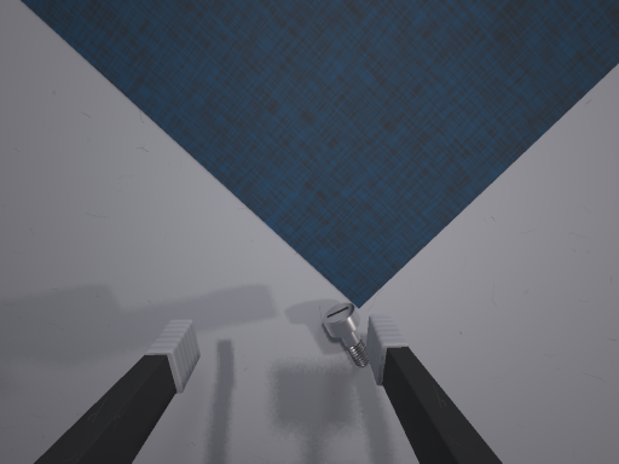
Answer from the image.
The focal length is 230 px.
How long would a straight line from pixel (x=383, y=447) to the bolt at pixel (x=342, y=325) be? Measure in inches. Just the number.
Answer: 4.8
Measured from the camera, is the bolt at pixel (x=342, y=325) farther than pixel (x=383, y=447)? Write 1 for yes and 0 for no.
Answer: 0
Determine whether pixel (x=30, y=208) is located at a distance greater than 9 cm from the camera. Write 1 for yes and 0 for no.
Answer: 1
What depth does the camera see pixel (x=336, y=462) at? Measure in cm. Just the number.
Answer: 18.3
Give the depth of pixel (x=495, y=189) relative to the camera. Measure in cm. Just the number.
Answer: 14.6
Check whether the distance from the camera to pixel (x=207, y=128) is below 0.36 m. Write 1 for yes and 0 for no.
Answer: 1
